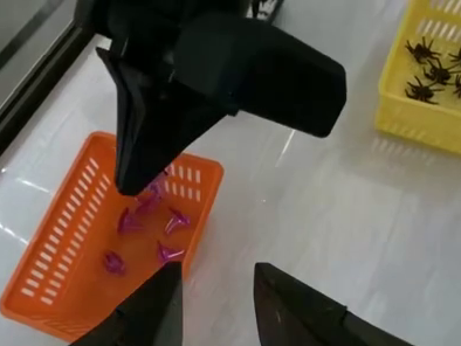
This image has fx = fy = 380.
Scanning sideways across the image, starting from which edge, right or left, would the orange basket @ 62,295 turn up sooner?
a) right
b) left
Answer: b
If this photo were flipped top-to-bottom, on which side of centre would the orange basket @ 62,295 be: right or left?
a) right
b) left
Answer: b
